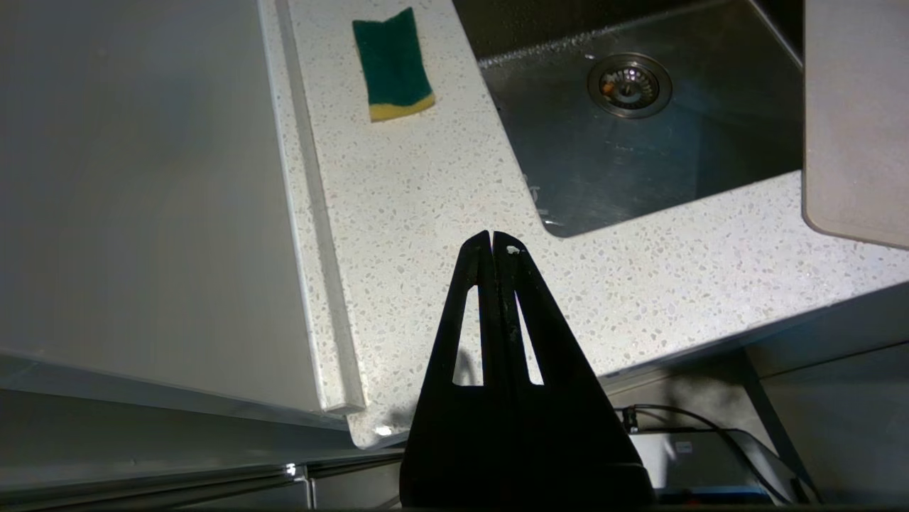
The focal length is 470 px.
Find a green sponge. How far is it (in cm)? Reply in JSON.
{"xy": [402, 97], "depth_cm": 37.7}
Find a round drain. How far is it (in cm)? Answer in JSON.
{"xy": [629, 84], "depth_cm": 67.6}
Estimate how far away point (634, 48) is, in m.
0.70
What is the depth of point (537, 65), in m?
0.70
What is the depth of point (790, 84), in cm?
64.7
